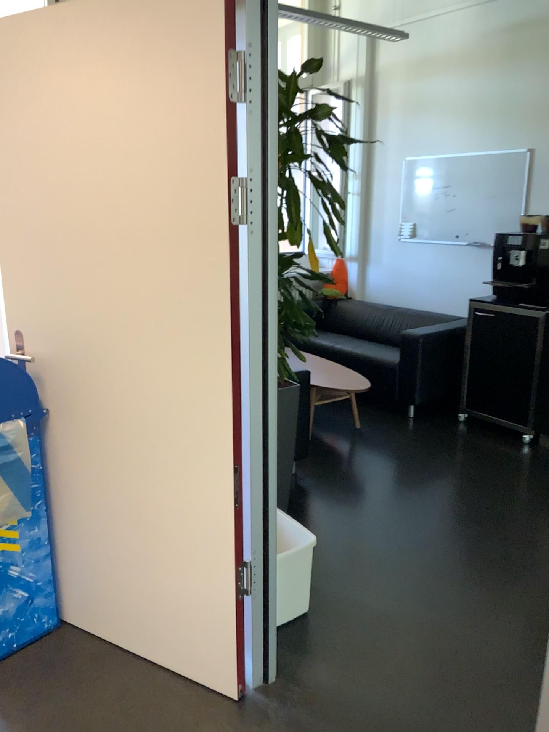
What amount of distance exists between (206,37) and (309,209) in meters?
1.18

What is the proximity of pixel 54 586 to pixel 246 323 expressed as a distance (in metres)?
1.32

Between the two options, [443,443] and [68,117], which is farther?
[443,443]

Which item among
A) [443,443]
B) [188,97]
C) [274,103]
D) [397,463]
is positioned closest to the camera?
[188,97]

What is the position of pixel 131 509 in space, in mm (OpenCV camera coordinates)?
(-471, 502, 2031)

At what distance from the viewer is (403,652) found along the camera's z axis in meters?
2.17

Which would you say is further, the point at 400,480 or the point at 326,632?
the point at 400,480

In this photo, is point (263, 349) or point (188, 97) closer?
point (188, 97)

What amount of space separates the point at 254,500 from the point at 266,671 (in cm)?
62

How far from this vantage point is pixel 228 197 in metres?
1.63

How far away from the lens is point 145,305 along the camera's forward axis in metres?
1.81

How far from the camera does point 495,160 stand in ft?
14.8

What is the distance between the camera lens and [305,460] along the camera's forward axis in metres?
3.78

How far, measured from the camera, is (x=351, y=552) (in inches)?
110

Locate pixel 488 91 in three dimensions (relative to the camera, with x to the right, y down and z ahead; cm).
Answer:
(157, -194, 446)

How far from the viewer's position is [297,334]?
115 inches

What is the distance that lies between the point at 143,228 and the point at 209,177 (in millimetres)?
273

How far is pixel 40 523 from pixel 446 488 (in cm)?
219

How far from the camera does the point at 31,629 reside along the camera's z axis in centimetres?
219

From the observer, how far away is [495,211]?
4.60 meters

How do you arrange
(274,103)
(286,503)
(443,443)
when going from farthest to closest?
(443,443), (286,503), (274,103)

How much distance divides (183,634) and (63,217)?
4.63 feet

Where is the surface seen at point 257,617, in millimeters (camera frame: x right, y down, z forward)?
(-53, 864, 2035)
